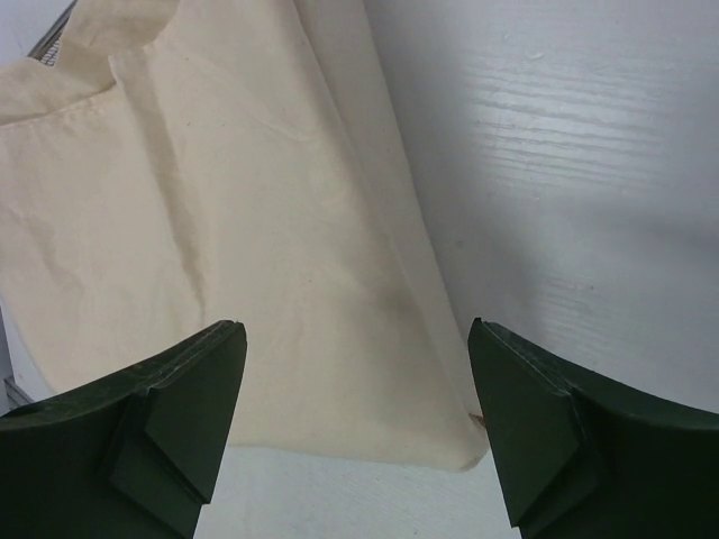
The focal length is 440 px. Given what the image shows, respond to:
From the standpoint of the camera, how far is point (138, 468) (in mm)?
78

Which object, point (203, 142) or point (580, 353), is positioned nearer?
point (580, 353)

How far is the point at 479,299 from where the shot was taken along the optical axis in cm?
23.4

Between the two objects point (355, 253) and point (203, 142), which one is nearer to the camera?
point (355, 253)

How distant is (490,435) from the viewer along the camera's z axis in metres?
0.129

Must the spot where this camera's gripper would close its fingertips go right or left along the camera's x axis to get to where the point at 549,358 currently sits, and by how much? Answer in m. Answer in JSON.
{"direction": "right", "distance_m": 0.049}

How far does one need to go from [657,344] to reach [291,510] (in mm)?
311

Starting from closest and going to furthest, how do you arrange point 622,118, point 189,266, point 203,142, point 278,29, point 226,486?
point 622,118 → point 278,29 → point 203,142 → point 189,266 → point 226,486

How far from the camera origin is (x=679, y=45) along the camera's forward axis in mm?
165

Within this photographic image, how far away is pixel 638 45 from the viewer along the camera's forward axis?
172 millimetres

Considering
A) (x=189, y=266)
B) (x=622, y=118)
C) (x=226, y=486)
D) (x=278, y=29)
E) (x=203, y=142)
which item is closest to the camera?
(x=622, y=118)

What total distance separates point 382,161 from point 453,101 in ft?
0.156

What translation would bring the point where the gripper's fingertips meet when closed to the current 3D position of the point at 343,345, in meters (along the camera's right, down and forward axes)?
(-0.003, 0.017, 0.054)

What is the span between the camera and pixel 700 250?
176 millimetres

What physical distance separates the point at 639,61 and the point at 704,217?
67 mm

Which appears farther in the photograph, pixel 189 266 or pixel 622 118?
pixel 189 266

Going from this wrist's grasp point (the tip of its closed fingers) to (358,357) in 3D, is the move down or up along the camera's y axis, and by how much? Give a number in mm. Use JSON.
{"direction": "down", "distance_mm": 22}

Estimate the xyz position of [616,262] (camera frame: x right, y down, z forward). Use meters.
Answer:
(0.114, -0.003, 0.194)

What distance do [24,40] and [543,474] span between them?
570 millimetres

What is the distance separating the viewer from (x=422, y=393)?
0.618ft

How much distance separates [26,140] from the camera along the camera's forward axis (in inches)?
13.83

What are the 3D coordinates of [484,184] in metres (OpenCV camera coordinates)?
(0.063, -0.041, 0.218)

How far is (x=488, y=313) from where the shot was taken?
9.17 inches

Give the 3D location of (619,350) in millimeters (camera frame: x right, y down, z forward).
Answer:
(121, 38, 201)

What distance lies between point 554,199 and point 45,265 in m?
0.399

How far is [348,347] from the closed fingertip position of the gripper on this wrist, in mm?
55

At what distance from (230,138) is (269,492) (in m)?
0.303
